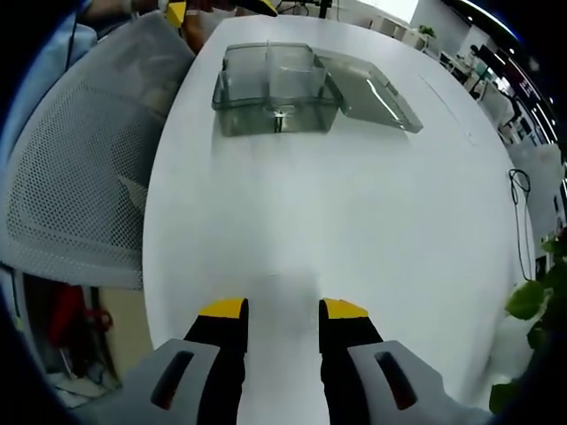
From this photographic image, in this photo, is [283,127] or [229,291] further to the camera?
[283,127]

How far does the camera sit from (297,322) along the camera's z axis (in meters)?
0.125

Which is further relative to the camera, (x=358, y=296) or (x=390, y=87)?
(x=390, y=87)

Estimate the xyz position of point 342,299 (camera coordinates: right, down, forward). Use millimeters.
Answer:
(46, 64, 132)

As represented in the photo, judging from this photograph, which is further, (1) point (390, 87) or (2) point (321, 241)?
(1) point (390, 87)

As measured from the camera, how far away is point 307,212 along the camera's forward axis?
6.03 inches

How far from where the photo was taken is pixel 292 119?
6.18 inches

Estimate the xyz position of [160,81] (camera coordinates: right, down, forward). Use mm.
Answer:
(-203, -226, 196)

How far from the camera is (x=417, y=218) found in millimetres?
159

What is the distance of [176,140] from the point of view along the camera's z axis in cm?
17.1

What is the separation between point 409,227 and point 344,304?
4.54 inches

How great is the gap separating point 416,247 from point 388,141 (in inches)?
5.07

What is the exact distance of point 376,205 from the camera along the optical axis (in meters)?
0.160

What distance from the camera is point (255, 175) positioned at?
16.1cm

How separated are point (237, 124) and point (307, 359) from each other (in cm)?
21.0

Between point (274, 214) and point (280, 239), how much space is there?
0.068ft

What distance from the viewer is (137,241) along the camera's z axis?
138mm
